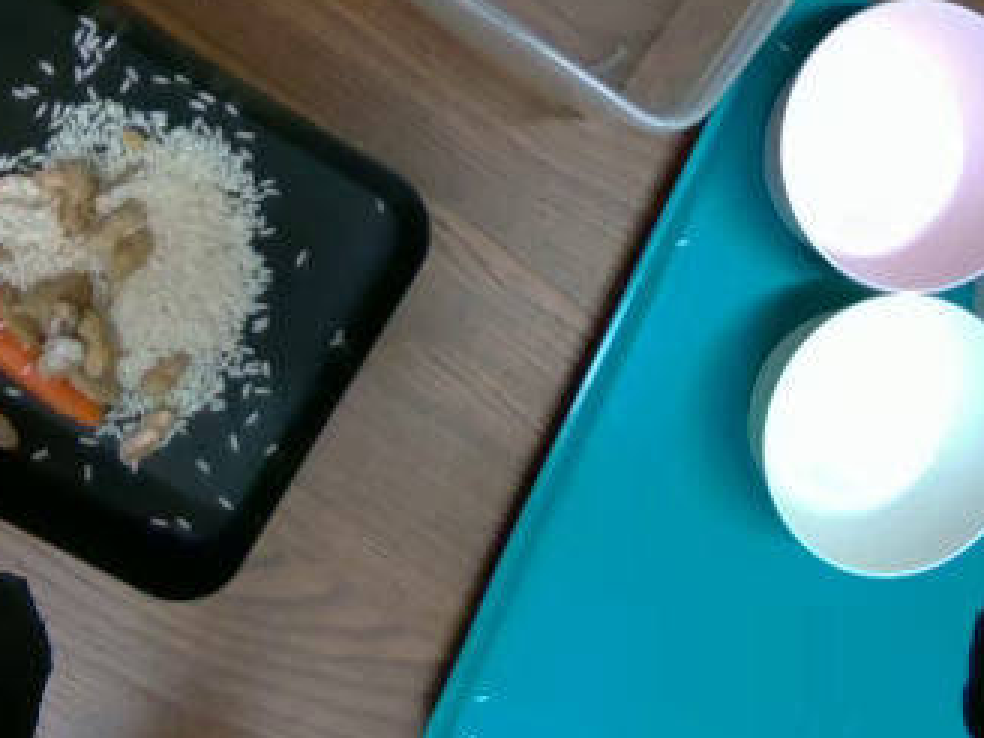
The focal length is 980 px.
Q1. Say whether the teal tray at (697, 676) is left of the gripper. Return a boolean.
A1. false

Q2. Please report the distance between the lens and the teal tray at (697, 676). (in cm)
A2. 45.1 centimeters

